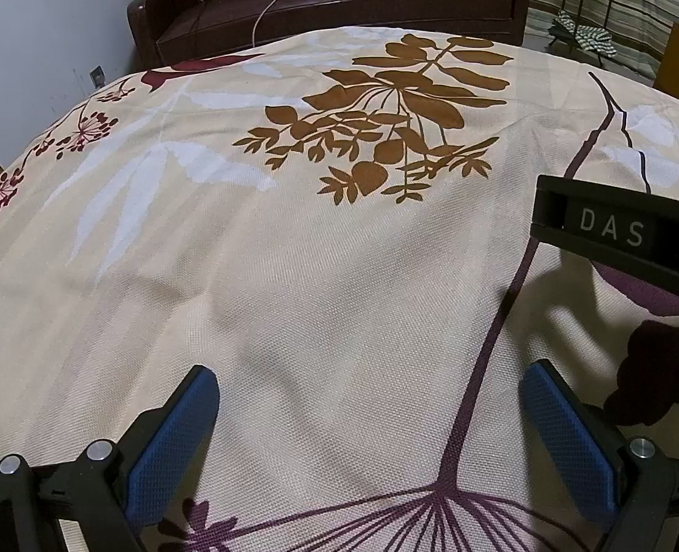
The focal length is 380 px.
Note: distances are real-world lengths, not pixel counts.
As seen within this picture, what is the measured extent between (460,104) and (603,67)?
88.96 inches

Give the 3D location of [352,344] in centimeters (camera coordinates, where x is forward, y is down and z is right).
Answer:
(11.9, 2.2, 0.4)

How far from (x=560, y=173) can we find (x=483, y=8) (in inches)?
70.75

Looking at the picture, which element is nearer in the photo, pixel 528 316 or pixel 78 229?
pixel 528 316

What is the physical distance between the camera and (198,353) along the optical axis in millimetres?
120

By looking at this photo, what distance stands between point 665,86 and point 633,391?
7.082 feet

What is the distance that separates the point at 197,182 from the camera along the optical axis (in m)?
0.173

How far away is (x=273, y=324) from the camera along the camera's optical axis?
0.410 ft

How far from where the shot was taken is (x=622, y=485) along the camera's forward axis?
0.052m

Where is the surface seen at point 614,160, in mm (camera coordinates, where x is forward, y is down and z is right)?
(160, -63, 149)

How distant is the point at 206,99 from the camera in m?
0.228

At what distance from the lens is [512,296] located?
0.405ft

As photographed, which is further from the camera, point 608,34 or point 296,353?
point 608,34

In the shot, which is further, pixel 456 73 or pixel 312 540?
pixel 456 73

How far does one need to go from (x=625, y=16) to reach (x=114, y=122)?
246.7 centimetres

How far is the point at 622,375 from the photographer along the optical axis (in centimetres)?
10.0

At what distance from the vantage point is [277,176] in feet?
0.557
